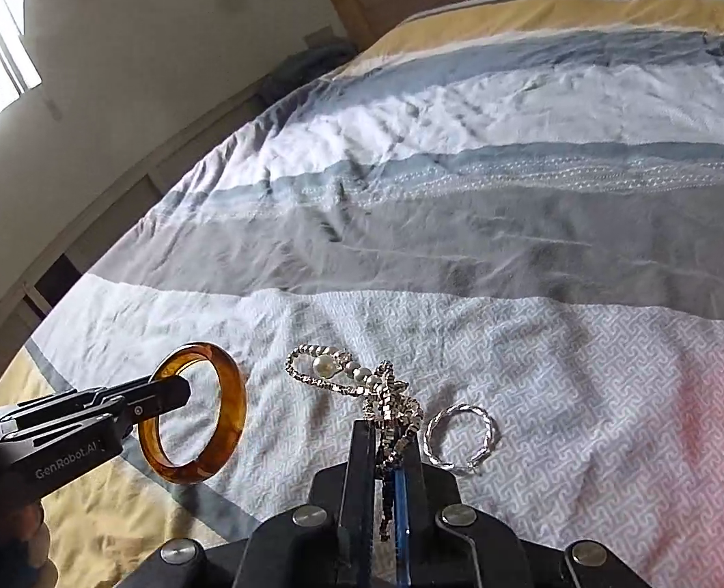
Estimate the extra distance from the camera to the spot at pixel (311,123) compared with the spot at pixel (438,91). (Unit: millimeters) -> 187 mm
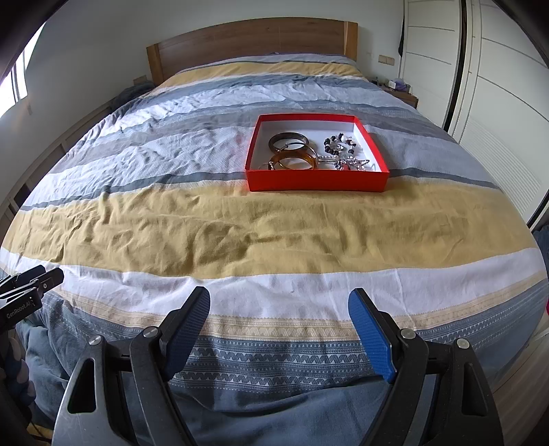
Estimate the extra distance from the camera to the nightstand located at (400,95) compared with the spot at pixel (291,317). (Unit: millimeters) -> 1081 mm
